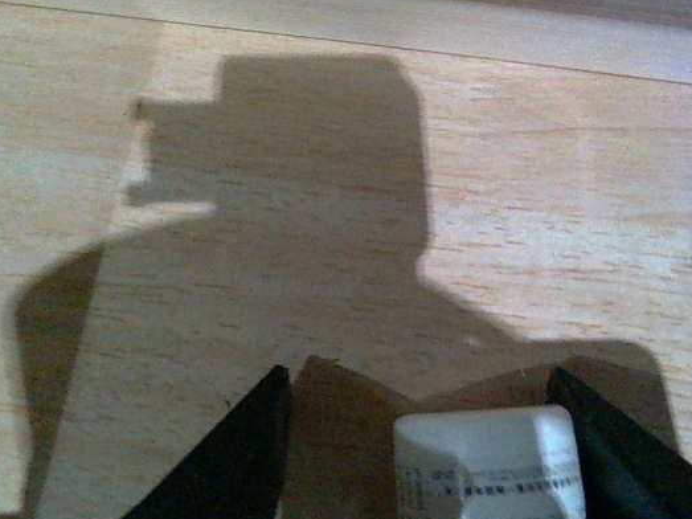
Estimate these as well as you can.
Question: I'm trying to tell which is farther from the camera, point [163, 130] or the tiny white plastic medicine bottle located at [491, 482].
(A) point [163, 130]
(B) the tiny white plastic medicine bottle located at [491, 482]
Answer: (A) point [163, 130]

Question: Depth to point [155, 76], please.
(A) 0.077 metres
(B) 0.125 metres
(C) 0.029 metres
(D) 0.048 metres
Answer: (B) 0.125 metres

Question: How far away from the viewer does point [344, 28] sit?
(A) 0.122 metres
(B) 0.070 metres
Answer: (A) 0.122 metres

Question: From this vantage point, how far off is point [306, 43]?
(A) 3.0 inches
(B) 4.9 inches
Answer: (B) 4.9 inches

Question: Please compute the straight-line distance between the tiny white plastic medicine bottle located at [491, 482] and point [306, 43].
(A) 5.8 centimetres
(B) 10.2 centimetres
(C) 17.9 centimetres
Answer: (B) 10.2 centimetres

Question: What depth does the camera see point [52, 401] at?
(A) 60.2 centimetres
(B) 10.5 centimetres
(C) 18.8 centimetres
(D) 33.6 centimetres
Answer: (B) 10.5 centimetres

